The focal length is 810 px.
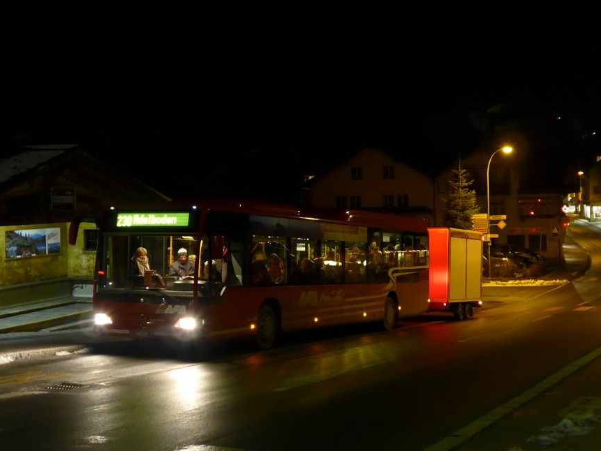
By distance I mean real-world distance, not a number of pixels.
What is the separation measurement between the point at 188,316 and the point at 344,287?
256 inches

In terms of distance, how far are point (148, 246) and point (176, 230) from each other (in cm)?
82

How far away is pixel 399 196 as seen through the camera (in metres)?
74.2

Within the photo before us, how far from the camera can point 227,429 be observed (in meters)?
9.14

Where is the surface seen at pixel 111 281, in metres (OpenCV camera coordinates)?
(-3.63, 1.07, 15.66)

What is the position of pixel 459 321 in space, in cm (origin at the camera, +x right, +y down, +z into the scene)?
(541, 327, 2752)

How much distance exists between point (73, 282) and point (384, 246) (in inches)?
373

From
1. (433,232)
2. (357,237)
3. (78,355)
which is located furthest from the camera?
(433,232)

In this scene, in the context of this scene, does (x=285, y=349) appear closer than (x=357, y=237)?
Yes

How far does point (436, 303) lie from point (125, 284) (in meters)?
13.8

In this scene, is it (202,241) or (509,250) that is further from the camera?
(509,250)

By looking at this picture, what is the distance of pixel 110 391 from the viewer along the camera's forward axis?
1160 cm

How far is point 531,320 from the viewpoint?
89.8 ft

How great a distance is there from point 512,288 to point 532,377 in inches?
1474

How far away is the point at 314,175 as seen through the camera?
79005mm

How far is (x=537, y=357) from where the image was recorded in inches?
654

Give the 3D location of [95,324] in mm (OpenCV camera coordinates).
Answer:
(-3893, 1889, 15493)

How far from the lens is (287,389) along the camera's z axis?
12.0 meters

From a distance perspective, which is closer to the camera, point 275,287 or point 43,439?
point 43,439

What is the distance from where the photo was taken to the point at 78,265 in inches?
979

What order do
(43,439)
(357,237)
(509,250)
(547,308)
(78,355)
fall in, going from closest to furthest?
(43,439) < (78,355) < (357,237) < (547,308) < (509,250)

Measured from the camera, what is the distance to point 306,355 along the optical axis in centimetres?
1660

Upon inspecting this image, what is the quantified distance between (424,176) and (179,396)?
2526 inches
